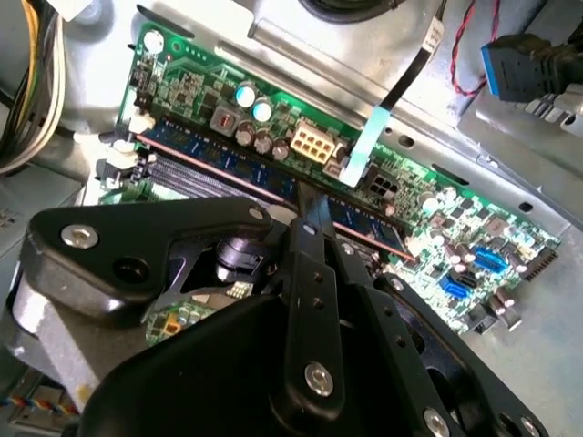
Question: Camera-to-pixel (x=459, y=18) range in cm?
Answer: 15.5 centimetres

Question: Quick one: depth of pixel (x=534, y=140) in cm?
Answer: 12.9 centimetres

Question: How far back from the lens is pixel (x=179, y=346) in cm?
Answer: 6.5 centimetres

Question: How much farther into the scene does pixel (x=466, y=163) lie than pixel (x=120, y=18) in cm?
Answer: 3.5 centimetres

Question: Estimate depth: pixel (x=379, y=37). I need it in cm.
Answer: 16.3 centimetres

Question: Work out how far pixel (x=407, y=271) is from the camera's viewpoint. I need it in cm.
Answer: 21.6 centimetres

Question: What is the distance between pixel (x=120, y=18) and pixel (x=459, y=18), measured point to point in cm?
Answer: 14.7 centimetres

